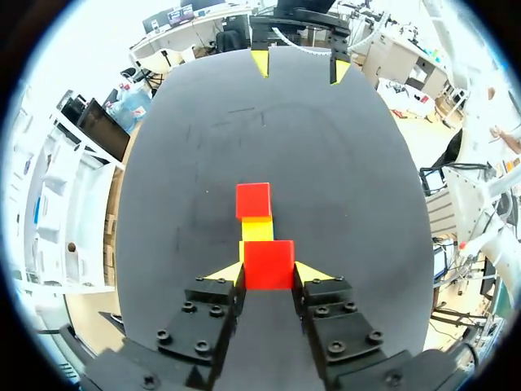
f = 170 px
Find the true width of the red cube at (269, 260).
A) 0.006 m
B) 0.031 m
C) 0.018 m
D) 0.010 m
B
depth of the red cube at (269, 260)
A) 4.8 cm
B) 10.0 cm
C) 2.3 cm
B
